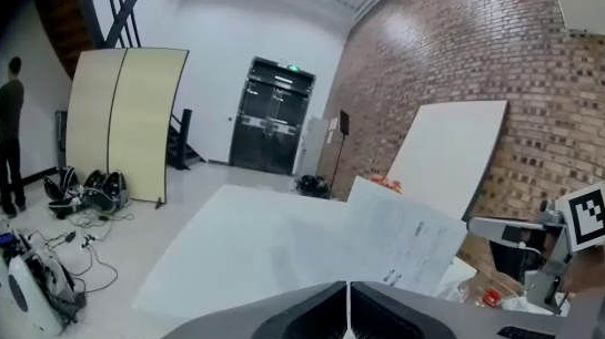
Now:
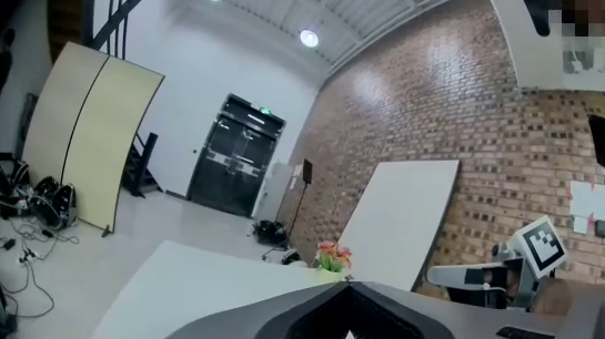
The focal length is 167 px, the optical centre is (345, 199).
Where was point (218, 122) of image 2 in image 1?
[247, 88]
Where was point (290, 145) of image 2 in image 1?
[323, 99]
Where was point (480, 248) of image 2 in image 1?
[526, 193]
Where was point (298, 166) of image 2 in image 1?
[333, 119]
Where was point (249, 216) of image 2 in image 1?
[290, 173]
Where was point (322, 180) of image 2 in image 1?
[360, 129]
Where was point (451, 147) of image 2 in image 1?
[497, 88]
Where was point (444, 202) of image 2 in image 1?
[491, 144]
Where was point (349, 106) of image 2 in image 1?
[382, 51]
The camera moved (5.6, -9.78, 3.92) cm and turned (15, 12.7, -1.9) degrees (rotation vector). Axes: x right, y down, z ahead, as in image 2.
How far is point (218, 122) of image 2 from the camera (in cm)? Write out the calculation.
Match in image 1: (247, 88)
Lens distortion: too large to triangulate
Estimated depth ≈ 382.3 cm
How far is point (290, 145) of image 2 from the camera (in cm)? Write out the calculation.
Match in image 1: (323, 99)
Lens distortion: too large to triangulate
Estimated depth ≈ 523.7 cm
